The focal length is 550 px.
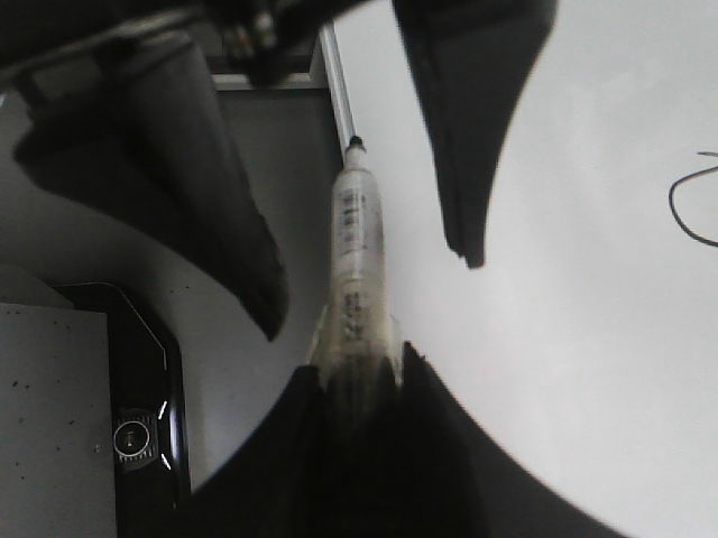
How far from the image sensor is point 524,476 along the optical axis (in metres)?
0.07

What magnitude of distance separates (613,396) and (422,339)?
107mm

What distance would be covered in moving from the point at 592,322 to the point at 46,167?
11.24 inches

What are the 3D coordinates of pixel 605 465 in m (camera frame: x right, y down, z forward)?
(0.134, 0.112, 0.298)

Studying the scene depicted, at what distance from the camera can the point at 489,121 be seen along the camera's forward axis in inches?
4.18

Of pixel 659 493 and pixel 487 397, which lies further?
pixel 487 397

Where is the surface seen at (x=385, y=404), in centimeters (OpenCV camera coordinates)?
(0.5, 2.5, 9.4)

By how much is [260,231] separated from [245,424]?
0.95 metres

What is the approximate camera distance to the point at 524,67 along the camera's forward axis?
9.7 centimetres

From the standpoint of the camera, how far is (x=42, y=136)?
10.7 cm

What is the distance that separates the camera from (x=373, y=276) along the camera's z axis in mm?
133

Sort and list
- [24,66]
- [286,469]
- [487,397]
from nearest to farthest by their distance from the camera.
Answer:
[286,469], [24,66], [487,397]

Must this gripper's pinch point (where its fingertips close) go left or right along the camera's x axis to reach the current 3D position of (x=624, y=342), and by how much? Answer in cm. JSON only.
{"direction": "right", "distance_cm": 14.2}

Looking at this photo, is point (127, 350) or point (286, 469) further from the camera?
point (127, 350)

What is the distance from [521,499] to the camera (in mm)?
68

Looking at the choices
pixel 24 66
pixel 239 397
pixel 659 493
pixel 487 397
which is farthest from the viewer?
pixel 239 397

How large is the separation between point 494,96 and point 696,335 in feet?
0.78

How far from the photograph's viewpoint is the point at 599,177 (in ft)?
1.05

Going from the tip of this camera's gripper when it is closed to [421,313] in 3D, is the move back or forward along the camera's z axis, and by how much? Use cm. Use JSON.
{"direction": "forward", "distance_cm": 22.0}

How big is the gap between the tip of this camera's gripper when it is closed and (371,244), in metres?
0.04

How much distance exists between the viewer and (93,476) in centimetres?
71.1

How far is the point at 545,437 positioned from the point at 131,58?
29.8cm

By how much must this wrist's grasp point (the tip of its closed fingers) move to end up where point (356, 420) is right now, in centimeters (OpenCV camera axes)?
(-0.3, -0.4, -2.3)

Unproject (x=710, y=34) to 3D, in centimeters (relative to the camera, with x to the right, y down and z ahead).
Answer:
(18.7, -11.7, 29.2)

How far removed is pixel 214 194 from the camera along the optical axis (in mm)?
122

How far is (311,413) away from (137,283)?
1.02 meters

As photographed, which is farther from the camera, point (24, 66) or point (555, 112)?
point (555, 112)
